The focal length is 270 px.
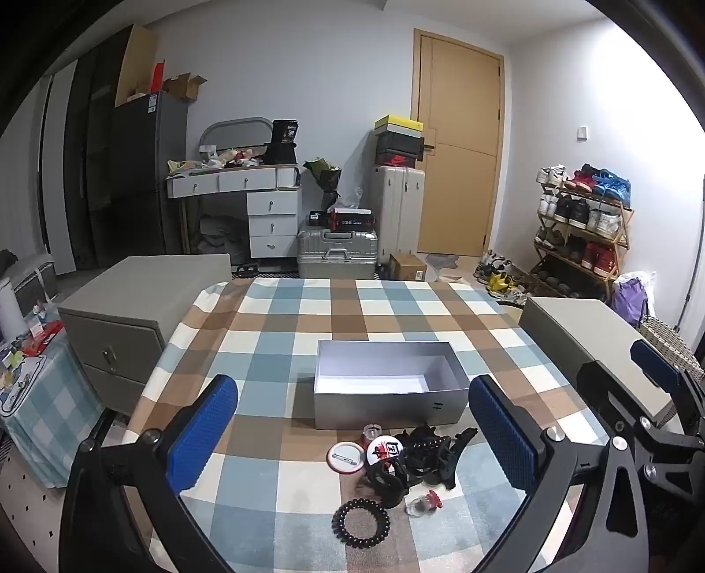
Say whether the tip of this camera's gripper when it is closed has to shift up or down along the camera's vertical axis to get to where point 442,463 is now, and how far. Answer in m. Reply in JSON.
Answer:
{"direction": "down", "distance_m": 0.126}

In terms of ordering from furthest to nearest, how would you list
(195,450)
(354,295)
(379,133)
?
1. (379,133)
2. (354,295)
3. (195,450)

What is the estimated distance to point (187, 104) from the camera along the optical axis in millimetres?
1509

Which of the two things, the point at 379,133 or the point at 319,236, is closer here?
the point at 319,236

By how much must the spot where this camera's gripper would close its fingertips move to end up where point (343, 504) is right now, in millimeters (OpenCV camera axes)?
(-9, 165, 84)

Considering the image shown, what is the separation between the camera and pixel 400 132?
155.7cm

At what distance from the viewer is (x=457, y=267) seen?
2155mm

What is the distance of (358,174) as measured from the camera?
80.37 inches

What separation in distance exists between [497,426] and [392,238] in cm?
178.6

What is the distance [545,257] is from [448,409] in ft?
5.95

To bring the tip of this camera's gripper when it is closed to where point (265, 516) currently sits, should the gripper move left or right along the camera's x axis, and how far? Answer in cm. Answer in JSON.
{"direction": "left", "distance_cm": 8.5}

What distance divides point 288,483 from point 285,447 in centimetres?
4.8

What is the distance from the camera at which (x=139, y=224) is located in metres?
1.52

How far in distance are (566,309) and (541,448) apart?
0.66 m

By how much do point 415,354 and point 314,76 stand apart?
7.427 ft

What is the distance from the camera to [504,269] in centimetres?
192.9

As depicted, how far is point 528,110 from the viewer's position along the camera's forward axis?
1538mm

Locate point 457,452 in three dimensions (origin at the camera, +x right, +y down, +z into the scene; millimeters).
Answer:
(120, 173, 261)

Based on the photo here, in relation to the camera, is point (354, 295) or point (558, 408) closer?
point (558, 408)

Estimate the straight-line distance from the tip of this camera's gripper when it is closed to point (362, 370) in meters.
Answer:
0.26

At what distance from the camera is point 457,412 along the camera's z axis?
0.30 metres

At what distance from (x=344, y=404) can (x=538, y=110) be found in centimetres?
256.8

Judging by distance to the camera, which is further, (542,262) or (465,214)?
(465,214)

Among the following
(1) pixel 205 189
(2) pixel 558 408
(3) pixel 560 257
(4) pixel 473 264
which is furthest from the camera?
(4) pixel 473 264

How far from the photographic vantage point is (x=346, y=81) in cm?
164.5

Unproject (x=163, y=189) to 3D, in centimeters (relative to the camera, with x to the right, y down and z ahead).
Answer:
(-137.2, -81.0, 149.1)

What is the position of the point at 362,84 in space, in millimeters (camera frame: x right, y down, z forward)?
(75, -1739, 1666)
